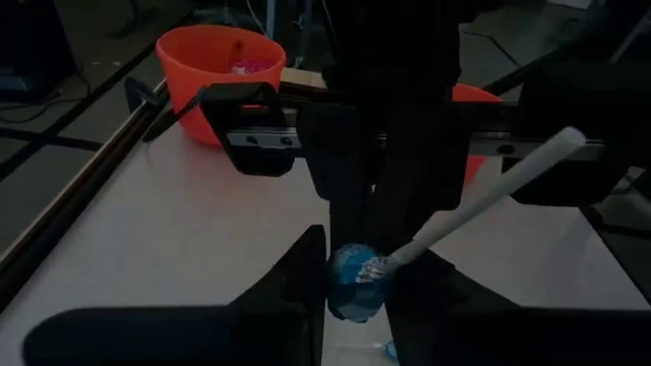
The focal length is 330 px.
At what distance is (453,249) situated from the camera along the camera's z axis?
440mm

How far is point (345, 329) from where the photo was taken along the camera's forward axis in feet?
1.098

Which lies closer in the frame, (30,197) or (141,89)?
(141,89)

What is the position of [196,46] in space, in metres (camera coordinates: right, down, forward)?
(-0.205, -0.219, 0.512)

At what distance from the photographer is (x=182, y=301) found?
1.079 feet

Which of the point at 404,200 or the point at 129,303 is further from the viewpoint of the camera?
the point at 129,303

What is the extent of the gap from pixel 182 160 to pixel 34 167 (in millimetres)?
1534

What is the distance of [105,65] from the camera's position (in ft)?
7.414

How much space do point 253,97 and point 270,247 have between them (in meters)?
0.265

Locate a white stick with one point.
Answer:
(499, 188)

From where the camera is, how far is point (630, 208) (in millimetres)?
2079

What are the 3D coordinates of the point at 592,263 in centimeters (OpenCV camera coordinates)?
(37.4, 11.0, 46.1)

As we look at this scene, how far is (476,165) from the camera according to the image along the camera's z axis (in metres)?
0.521

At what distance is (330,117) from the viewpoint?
136 mm

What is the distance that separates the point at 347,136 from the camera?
133 mm

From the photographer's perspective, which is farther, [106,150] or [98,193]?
[106,150]

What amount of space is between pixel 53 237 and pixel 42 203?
135.5cm

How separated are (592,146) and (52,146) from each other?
6.890 ft
